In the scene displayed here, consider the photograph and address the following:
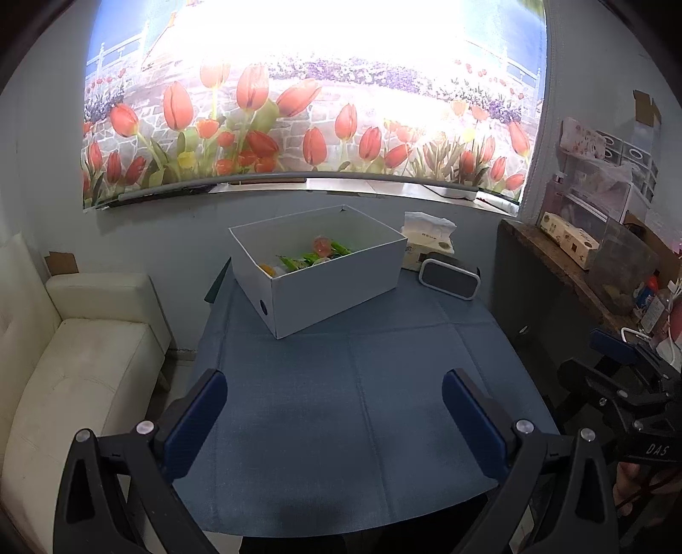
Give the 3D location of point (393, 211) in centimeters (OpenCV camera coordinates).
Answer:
(16.4, -24.4, 72.7)

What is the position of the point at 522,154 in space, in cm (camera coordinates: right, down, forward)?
(63.7, -48.4, 63.7)

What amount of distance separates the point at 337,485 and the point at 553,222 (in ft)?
3.178

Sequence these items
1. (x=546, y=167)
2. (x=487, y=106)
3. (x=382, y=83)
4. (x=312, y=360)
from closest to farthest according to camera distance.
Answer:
1. (x=312, y=360)
2. (x=382, y=83)
3. (x=487, y=106)
4. (x=546, y=167)

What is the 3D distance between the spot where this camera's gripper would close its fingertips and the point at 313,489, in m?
0.215

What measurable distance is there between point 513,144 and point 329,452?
38.41 inches

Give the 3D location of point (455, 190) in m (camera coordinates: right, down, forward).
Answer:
(0.393, -0.347, 0.763)

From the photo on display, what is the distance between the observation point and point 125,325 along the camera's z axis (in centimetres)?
70.6

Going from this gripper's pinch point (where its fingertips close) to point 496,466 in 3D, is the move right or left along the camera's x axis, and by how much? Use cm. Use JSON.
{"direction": "right", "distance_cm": 5.0}

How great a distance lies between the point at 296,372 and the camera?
1.207 ft

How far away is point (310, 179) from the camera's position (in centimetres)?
74.3

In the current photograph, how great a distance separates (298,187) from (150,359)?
762mm

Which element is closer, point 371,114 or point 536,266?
point 371,114

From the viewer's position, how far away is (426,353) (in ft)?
1.355

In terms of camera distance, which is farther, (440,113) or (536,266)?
(536,266)

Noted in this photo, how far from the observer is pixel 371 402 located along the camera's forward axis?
1.105 feet

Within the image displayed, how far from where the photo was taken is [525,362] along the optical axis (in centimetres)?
116.5

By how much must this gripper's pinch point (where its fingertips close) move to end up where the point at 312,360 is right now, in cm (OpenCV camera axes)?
(-3.8, 6.5, 25.8)

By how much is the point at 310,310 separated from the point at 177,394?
864 millimetres

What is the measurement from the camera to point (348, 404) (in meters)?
0.333

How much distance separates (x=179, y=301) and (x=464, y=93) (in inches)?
45.46

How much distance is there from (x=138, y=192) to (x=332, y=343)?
64.9 centimetres

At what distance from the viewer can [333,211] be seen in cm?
59.8

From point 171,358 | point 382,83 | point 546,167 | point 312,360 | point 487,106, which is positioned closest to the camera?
point 312,360

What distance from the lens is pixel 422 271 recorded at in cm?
55.8

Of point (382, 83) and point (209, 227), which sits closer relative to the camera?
point (382, 83)

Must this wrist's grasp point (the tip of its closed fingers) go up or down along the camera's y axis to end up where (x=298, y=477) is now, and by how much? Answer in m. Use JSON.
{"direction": "down", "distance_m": 0.175}
